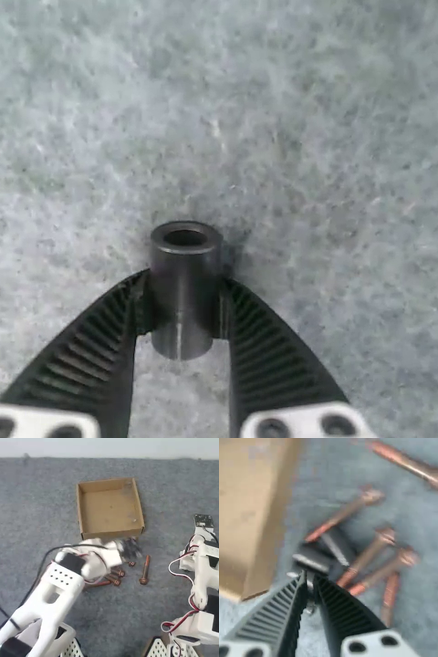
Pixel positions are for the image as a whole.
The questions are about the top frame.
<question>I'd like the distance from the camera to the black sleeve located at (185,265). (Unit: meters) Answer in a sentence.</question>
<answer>The distance from the camera to the black sleeve located at (185,265) is 0.105 m.</answer>
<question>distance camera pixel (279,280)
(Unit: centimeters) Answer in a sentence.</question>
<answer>Seen from the camera, pixel (279,280) lies at a depth of 12.8 cm.</answer>
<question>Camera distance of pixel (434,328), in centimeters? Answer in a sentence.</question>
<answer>In this image, the depth of pixel (434,328) is roughly 13.5 cm.</answer>
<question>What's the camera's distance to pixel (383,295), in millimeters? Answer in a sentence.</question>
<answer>Seen from the camera, pixel (383,295) lies at a depth of 131 mm.</answer>
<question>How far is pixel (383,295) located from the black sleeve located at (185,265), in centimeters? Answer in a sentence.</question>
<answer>A straight line from pixel (383,295) to the black sleeve located at (185,265) would be 6.5 cm long.</answer>
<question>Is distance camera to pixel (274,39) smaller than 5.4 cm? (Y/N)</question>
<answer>N</answer>
